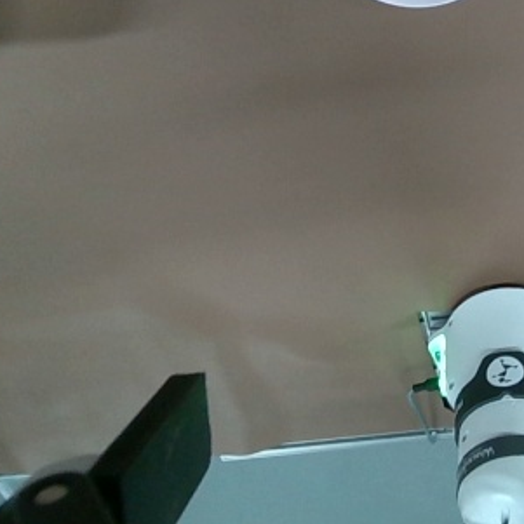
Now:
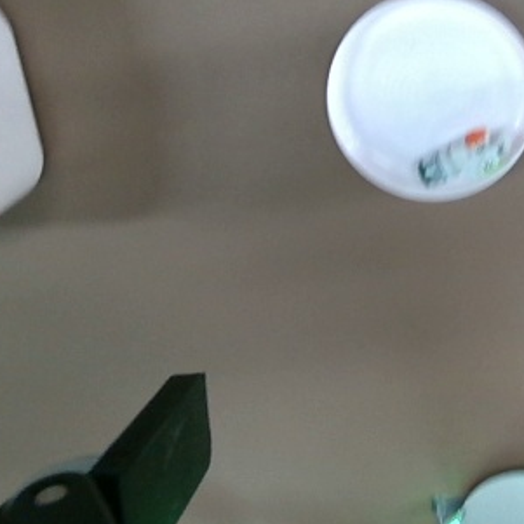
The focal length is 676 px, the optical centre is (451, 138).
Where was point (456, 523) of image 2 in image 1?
[442, 335]
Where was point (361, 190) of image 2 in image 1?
[340, 1]
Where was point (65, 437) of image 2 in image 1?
[55, 260]
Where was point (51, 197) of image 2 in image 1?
[8, 12]
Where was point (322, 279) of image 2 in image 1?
[303, 97]
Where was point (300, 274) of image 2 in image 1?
[280, 92]
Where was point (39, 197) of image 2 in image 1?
out of view
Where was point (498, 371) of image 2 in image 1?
[483, 189]
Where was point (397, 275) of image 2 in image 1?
[380, 92]
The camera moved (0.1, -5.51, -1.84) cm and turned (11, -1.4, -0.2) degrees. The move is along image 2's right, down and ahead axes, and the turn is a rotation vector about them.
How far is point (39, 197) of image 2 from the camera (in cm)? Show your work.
Same point in image 1: out of view, so can't triangulate
Depth ~ 65.4 cm
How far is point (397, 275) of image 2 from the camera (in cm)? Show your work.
Same point in image 1: (380, 92)
Lens distortion: small
Corrected for the turn = (380, 92) rotated by (-11, 1.4, 0.2) degrees = (396, 222)
Parallax in y = 222 - 275 = -53 px
Pixels from centre = 222 - 138 = 84 px
Depth = (focal length * move down - pixels from centre * move ahead) / parallax = (676 * (-5.51) - 84 * (-1.84)) / (-53) = (-3724.76 - (-154.56)) / (-53) = -3570.2 / (-53) = 67.4 cm
